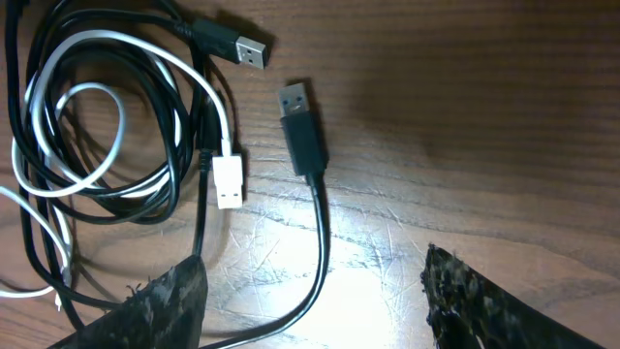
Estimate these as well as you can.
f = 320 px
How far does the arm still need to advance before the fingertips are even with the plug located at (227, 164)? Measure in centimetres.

Approximately 7cm.

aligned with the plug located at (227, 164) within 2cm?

Nope

